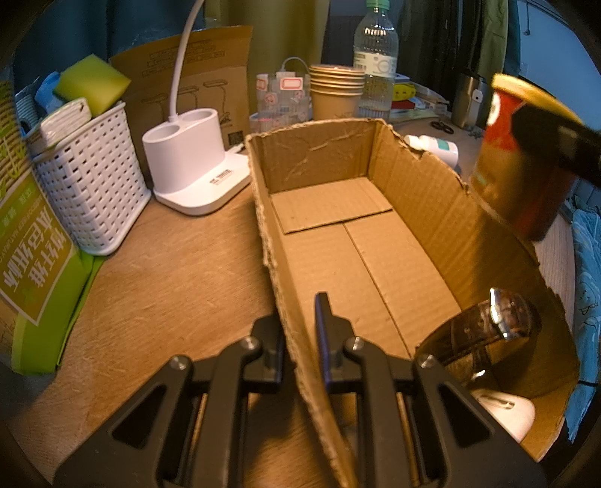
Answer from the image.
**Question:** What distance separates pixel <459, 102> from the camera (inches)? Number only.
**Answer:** 15.1

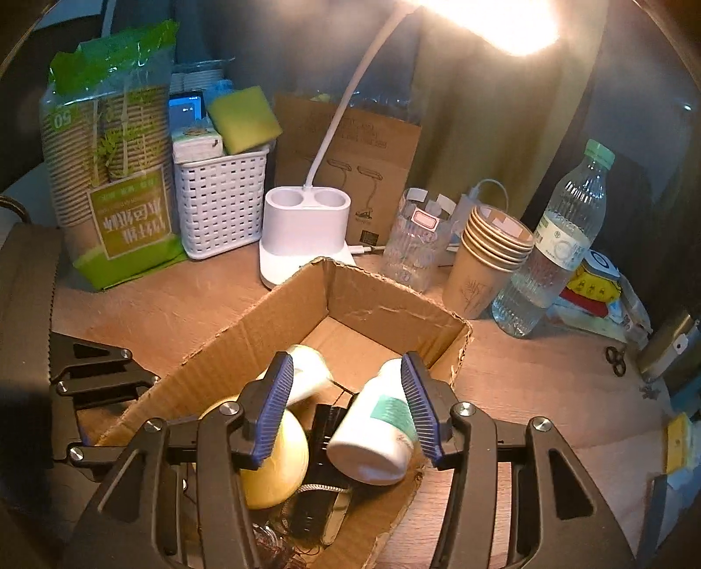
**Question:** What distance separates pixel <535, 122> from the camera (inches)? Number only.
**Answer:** 9.9

